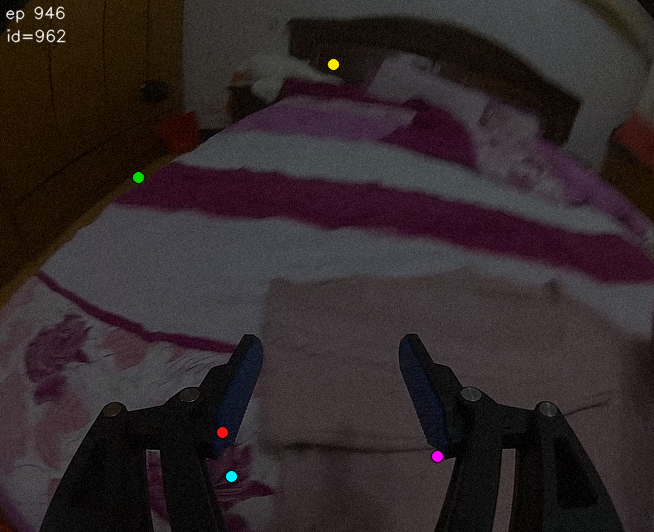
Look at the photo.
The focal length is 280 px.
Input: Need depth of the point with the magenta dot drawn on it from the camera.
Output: 15.7 centimeters
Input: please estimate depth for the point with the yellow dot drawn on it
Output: 140.1 centimeters
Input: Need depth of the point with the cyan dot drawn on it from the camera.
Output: 14.4 centimeters
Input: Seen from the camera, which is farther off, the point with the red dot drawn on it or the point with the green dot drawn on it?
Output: the point with the green dot drawn on it
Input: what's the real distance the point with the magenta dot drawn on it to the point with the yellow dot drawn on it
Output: 185.2 centimeters
